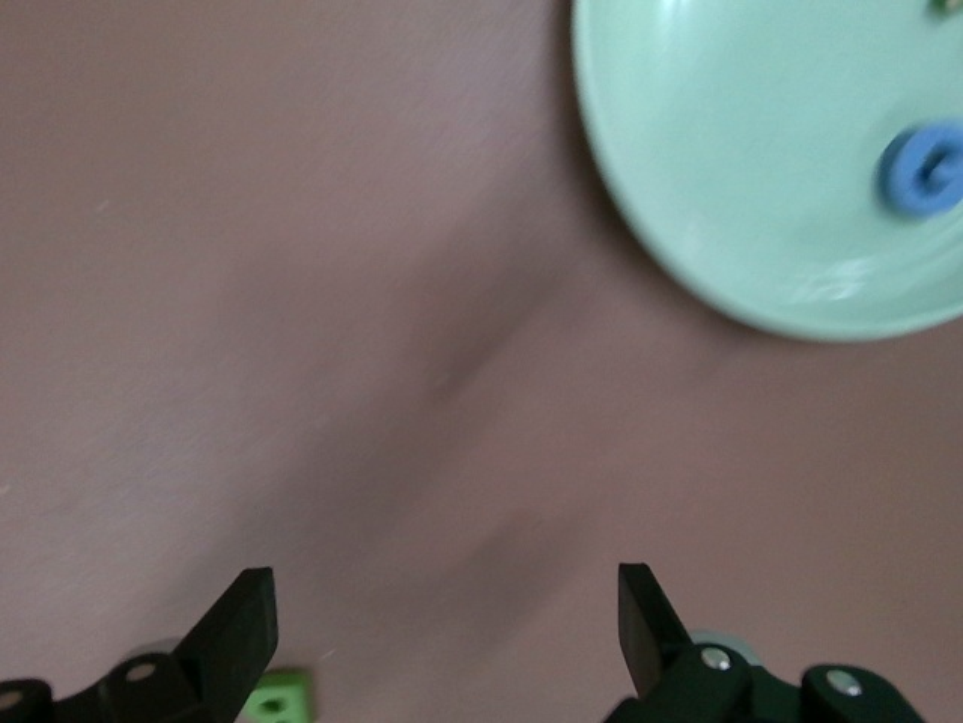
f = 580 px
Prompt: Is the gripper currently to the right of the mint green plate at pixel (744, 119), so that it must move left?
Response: Nope.

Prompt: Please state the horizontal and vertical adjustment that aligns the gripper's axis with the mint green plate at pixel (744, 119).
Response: Right by 10.1 centimetres and up by 13.9 centimetres.

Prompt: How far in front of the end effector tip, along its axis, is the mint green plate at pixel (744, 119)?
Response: 5.2 centimetres.

